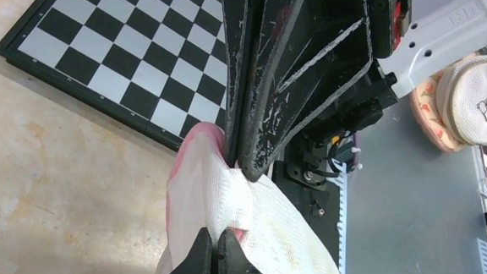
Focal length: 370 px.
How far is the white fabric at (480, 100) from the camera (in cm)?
70.6
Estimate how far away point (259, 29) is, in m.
0.131
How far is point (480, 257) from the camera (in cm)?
67.7
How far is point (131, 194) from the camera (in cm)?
38.2
